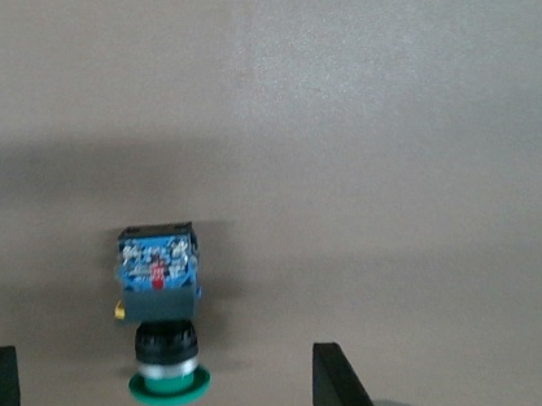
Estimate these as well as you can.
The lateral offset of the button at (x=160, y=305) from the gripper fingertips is 0.5cm to the left.
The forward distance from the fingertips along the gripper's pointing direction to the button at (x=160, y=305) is 5.2cm.
